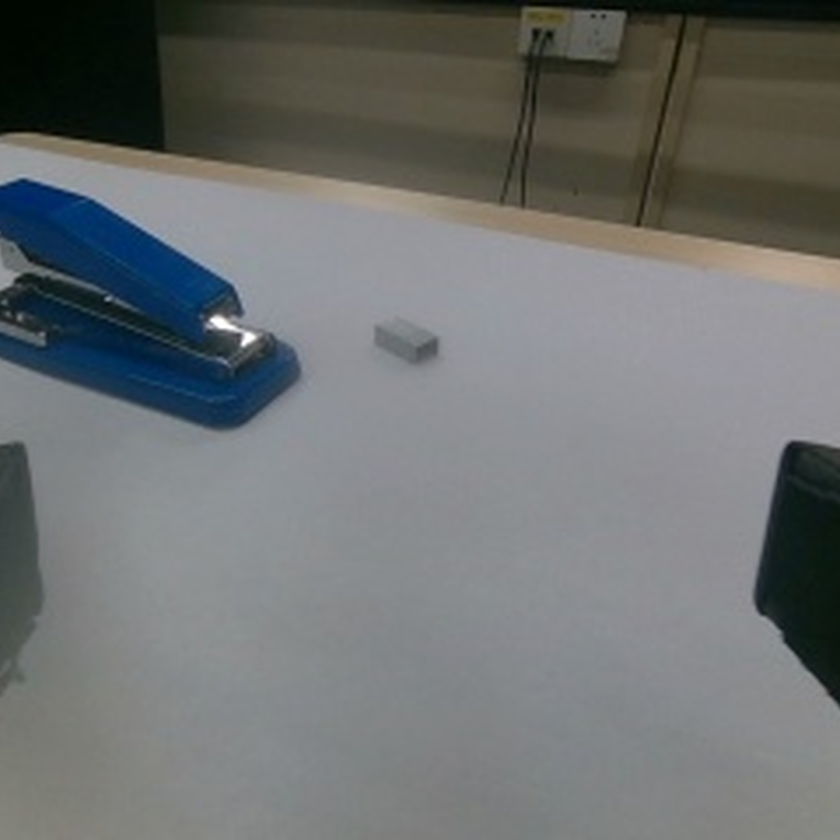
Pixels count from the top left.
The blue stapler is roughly 6 cm across.
